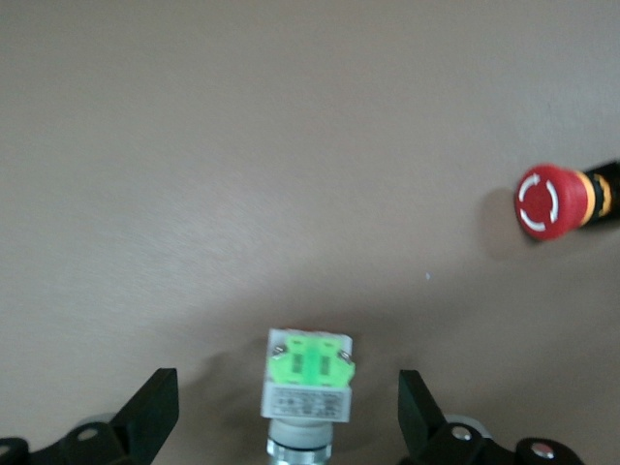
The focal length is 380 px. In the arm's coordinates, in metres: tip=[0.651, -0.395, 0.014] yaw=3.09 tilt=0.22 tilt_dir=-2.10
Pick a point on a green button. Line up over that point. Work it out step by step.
Green button: at (308, 387)
Spot straight below the gripper: (289, 378)
Error right in the image ≈ 0.008 m
Error up in the image ≈ -0.004 m
Image right, in the arm's axes = (cos(yaw), sin(yaw)) = (cos(3.09), sin(3.09)) = (-0.999, 0.052)
Image up, in the arm's axes = (-sin(yaw), cos(yaw)) = (-0.052, -0.999)
Move = error right × image right + error up × image up = 0.008 × (-0.999, 0.052) + (-0.004) × (-0.052, -0.999) = (-0.008, 0.004) m
Goal = tip + move = (0.651, -0.395) + (-0.008, 0.004) = (0.643, -0.391) m
Distance to move = √((-0.008)² + 0.004²) = 0.009 m
Lined up before the move (within 0.02 m)? 0.009 < 0.02, so yes
